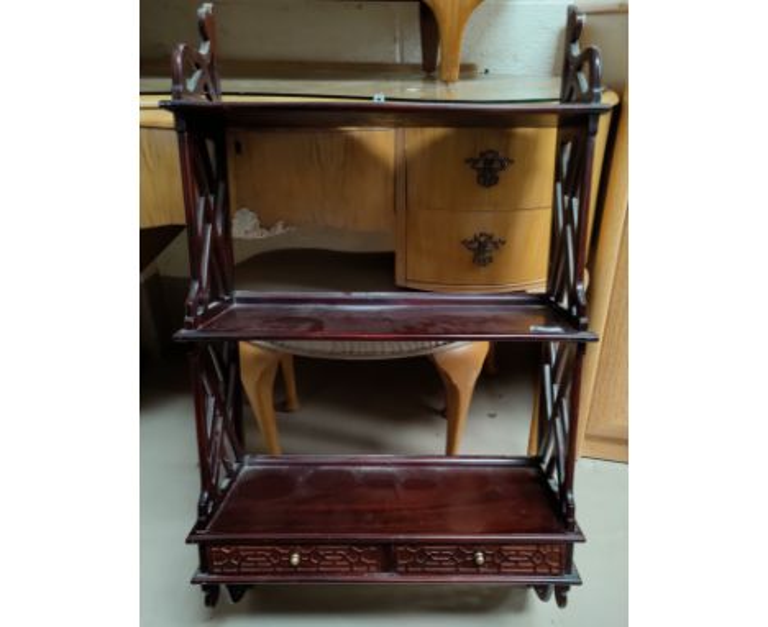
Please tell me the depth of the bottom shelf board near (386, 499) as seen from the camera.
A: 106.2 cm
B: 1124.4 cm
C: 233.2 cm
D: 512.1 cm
A: 106.2 cm
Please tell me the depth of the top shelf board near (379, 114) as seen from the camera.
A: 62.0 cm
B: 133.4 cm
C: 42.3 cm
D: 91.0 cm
D: 91.0 cm
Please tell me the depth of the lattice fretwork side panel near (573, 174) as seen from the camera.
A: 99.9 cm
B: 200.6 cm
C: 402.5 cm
A: 99.9 cm
